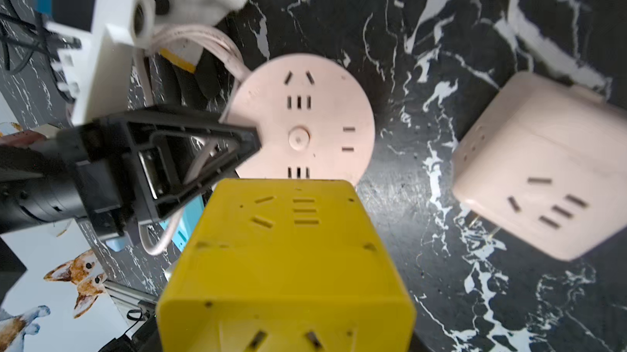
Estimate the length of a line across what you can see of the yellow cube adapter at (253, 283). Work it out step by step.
Physical size: about 5.7 cm
Endpoints: (169, 283), (402, 283)
Apparent size = 402 - 169 = 233 px
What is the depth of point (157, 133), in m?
0.151
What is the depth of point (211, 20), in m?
0.213
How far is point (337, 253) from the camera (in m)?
0.072
